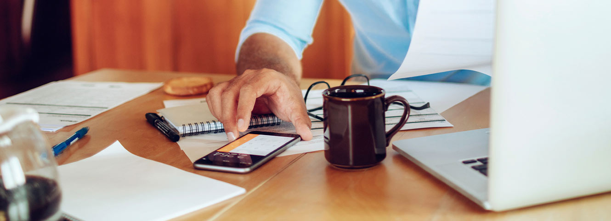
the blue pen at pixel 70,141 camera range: 77.9 cm
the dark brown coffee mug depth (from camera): 64.7 cm
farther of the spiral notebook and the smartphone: the spiral notebook
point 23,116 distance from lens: 50.4 cm
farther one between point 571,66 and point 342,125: point 342,125
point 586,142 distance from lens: 56.1 cm
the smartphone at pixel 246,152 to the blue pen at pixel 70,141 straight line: 23.4 cm
